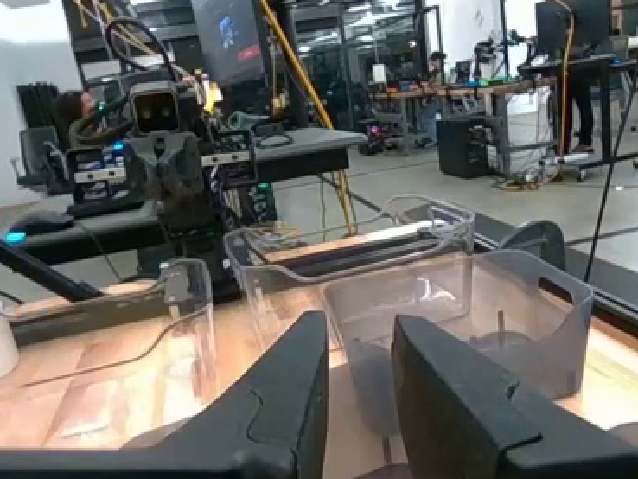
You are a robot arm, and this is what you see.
Q: How far into the scene is the spot at (x=630, y=365), counting from the camera?
A: 46.8 cm
Q: How far is the spot at (x=31, y=44) from me, looking through this camera?
A: 471.5 cm
Q: what is distance of the spot at (x=400, y=308) to the camera
A: 54.4 cm
Q: Can you tell how far the spot at (x=258, y=11) is from the camera?
A: 103.9 cm
Q: Estimate the real-world distance between the spot at (x=258, y=11) and the spot at (x=630, y=365).
A: 86.4 cm
Q: camera to the spot at (x=296, y=376) longer than camera to the spot at (x=40, y=310)? Write 1 for yes and 0 for no.
A: 0
Q: Quick one: depth of the spot at (x=457, y=142)?
A: 477.5 cm
Q: Roughly how far is the spot at (x=296, y=376) from the spot at (x=31, y=44) in the actual scene?
A: 550.8 cm
